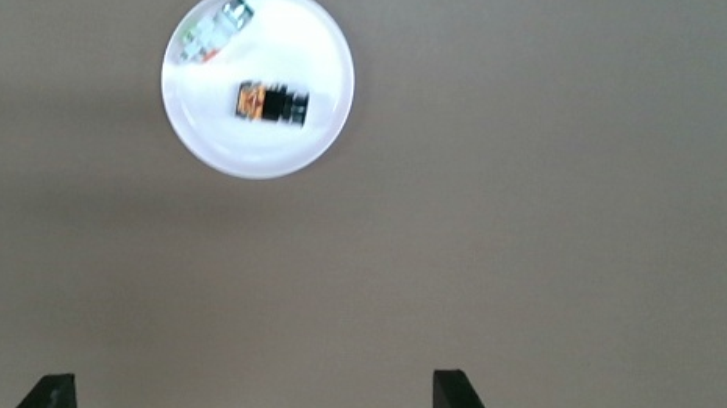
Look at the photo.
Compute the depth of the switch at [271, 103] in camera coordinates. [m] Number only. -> 0.590
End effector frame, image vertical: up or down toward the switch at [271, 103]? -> up
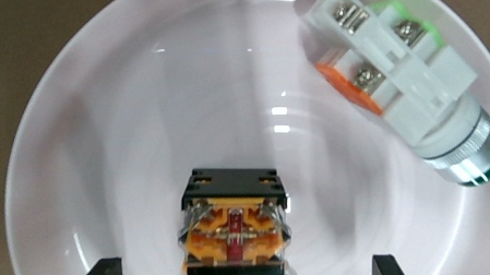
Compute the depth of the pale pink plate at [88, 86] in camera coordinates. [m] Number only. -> 0.140
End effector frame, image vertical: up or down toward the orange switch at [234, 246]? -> up
